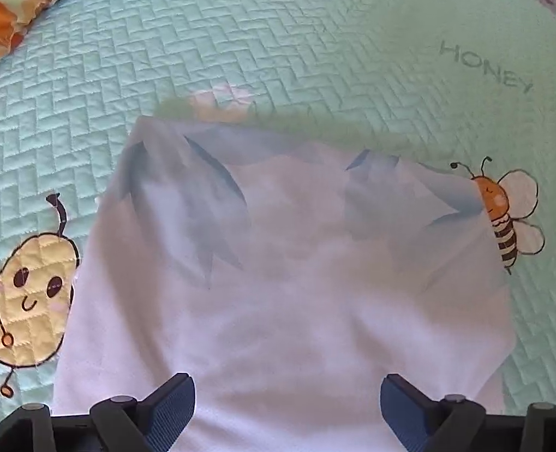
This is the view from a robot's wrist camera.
How do the surface at (100, 386) and the surface at (522, 153) compare, which is closer to the camera?
A. the surface at (100, 386) B. the surface at (522, 153)
A.

If I'm looking through this camera, how far away is the surface at (28, 117)?
A. 17.9 cm B. 11.0 cm C. 6.8 cm D. 29.1 cm
D.

Does the surface at (375, 64) appear deeper in the image than the surface at (222, 158)?
A. Yes B. No
A.

